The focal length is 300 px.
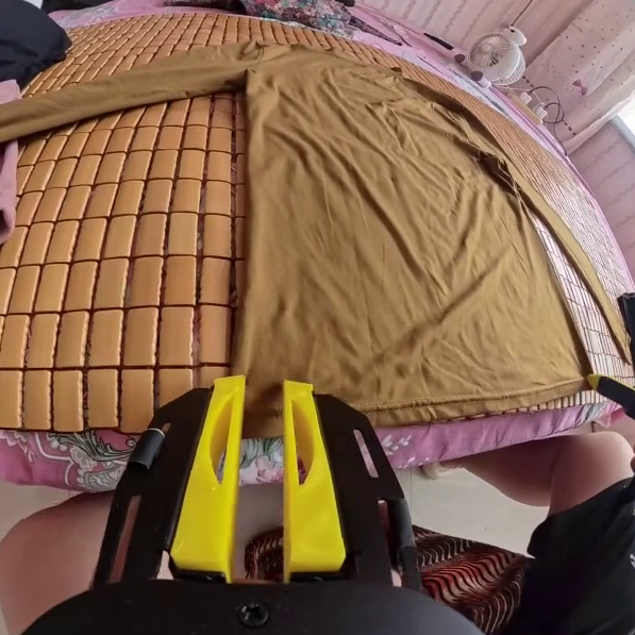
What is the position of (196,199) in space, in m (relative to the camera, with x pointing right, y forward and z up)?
(-0.097, 0.232, 0.103)

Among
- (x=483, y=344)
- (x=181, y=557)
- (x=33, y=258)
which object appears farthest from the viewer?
(x=483, y=344)

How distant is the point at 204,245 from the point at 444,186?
12.38 inches

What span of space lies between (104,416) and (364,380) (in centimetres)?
18.1

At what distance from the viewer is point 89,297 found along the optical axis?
0.174 m

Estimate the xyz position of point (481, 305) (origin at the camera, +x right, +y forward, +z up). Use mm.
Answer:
(173, 298, 18)

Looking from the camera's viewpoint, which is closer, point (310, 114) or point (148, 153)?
point (148, 153)

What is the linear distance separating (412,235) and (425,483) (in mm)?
894

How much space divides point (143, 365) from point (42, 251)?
0.450 ft

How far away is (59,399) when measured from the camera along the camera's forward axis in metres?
0.142

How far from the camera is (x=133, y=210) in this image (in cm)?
21.1

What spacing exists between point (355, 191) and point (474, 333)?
0.591 feet

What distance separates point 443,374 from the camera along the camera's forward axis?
0.245 metres

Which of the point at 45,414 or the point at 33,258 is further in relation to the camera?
the point at 33,258

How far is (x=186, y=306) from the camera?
0.193m

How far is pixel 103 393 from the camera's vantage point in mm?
154

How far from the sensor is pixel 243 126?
0.295 meters

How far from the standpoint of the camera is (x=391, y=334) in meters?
0.240

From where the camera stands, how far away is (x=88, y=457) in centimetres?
14.4

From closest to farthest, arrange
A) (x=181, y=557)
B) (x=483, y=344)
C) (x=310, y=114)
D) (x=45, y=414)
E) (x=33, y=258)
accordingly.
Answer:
1. (x=181, y=557)
2. (x=45, y=414)
3. (x=33, y=258)
4. (x=483, y=344)
5. (x=310, y=114)

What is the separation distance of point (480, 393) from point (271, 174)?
277 mm

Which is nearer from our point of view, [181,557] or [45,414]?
[181,557]

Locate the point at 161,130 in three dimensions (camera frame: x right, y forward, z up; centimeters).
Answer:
(-15.0, 25.7, 20.4)
